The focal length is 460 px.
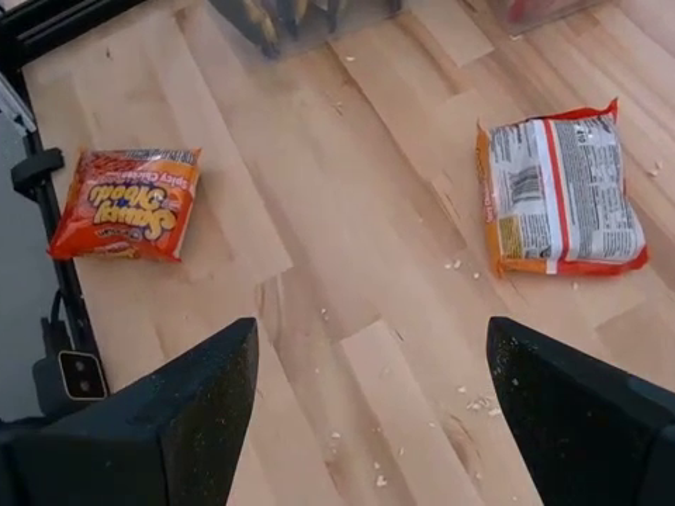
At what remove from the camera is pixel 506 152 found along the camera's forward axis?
0.381 m

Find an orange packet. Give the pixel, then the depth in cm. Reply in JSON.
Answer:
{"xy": [125, 204], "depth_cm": 40.8}

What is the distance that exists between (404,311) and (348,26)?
12.47 inches

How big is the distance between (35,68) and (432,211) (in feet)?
1.714

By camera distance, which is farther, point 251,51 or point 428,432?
point 251,51

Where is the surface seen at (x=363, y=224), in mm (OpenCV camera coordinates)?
(23, -26, 415)

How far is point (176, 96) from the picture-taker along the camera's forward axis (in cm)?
50.7

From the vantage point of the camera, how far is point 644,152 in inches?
15.48

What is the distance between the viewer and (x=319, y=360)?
37.9cm

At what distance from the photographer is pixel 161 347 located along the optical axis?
0.407m

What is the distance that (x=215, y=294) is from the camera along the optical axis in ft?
1.364

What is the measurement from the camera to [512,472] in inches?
12.88

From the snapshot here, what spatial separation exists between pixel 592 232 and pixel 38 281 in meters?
0.504

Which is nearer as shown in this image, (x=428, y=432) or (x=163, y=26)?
(x=428, y=432)

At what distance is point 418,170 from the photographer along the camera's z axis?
0.424 m

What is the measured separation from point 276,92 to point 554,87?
0.904 ft

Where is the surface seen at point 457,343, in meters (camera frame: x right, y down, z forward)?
(0.096, 0.072, 0.365)

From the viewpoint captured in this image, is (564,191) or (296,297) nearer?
(564,191)
